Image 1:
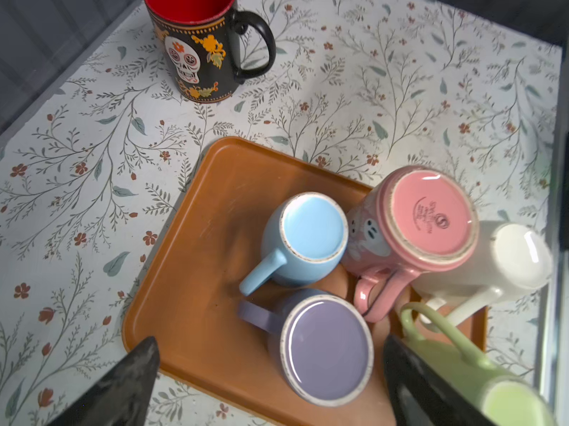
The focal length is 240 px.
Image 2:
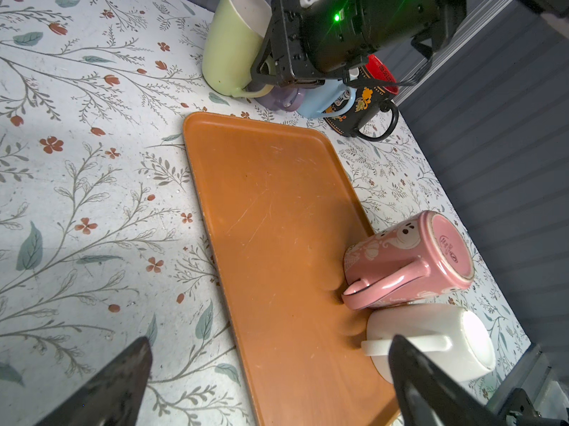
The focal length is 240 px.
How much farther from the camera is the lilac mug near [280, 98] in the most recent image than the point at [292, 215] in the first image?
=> 176 mm.
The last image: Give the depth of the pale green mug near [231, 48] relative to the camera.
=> 288 mm.
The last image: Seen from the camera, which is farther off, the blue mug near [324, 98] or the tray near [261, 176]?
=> The blue mug.
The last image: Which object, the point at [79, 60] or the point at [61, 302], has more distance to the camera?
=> The point at [79, 60].
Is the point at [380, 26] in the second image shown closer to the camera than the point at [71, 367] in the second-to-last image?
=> Yes.
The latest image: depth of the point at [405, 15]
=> 181 mm.
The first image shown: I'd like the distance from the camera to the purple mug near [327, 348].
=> 191 mm.
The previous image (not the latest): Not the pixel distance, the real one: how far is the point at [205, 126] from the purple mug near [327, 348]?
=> 302 mm.
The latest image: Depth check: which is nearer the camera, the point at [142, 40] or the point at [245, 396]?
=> The point at [245, 396].
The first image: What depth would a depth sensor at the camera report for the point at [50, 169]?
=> 292 mm.
